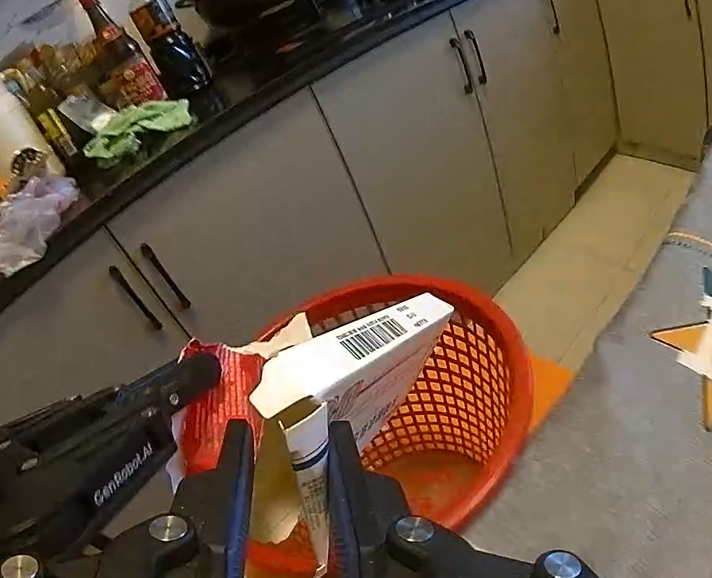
pixel x=77, y=545 depth (from camera) - 11 cm
pixel x=428, y=204 depth (from camera) - 100 cm
pixel x=222, y=16 depth (from camera) - 89 cm
